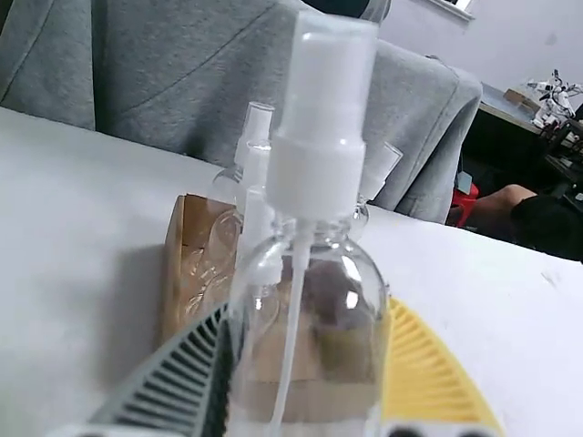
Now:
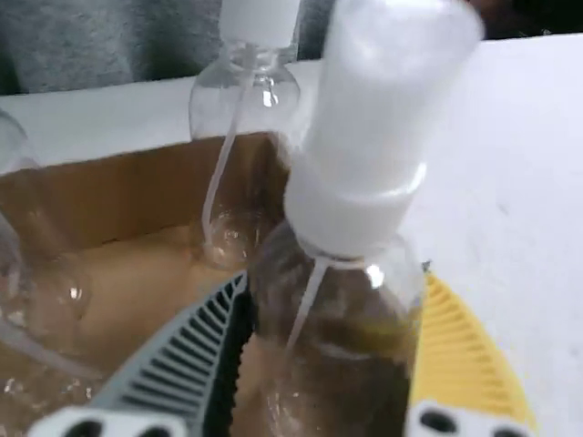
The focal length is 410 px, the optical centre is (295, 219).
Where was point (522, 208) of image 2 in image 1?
[473, 307]
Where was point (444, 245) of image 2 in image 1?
[420, 307]
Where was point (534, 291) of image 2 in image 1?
[463, 350]
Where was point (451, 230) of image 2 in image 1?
[426, 302]
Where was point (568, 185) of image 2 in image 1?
[506, 307]
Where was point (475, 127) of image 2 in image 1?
[461, 253]
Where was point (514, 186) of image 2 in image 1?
[472, 294]
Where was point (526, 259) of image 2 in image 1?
[465, 333]
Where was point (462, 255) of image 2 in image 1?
[429, 316]
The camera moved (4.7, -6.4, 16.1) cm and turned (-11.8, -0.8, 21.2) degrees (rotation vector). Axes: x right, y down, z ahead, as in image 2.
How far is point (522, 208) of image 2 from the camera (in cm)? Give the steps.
In image 1: (473, 307)
Lens distortion: small
Corrected for the turn = (473, 307) rotated by (11.8, 0.8, -21.2) degrees = (483, 153)
Shift in y = 153 - 208 = -55 px
Pixels from centre = 153 - 219 = -66 px
Depth = (focal length · move down - pixels from centre · move ahead) / shift = (410 · (-6.4) - (-66) · 16.1) / (-55) = (-2624 - (-1062.6)) / (-55) = -1561.4 / (-55) = 28.4 cm
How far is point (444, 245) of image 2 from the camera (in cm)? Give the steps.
In image 1: (420, 307)
Lens distortion: small
Corrected for the turn = (420, 307) rotated by (11.8, 0.8, -21.2) degrees = (433, 172)
Shift in y = 172 - 245 = -73 px
Pixels from centre = 172 - 219 = -47 px
Depth = (focal length · move down - pixels from centre · move ahead) / shift = (410 · (-6.4) - (-47) · 16.1) / (-73) = (-2624 - (-756.7)) / (-73) = -1867.3 / (-73) = 25.6 cm
